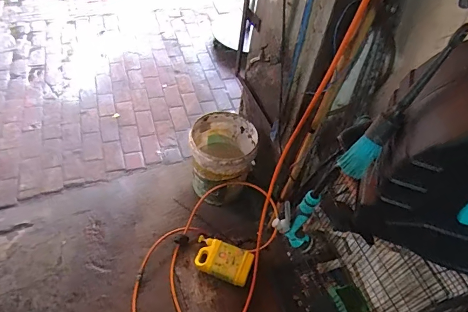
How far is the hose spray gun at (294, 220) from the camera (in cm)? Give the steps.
Endpoints: (308, 191), (308, 251)
Actual span: about 15.0 cm
Span in pixels = 251 - 191 = 60 px
Focal length: about 370 px
Distance = focal length * actual span / span in pixels = 370 * 15.0 / 60 = 92.5 cm
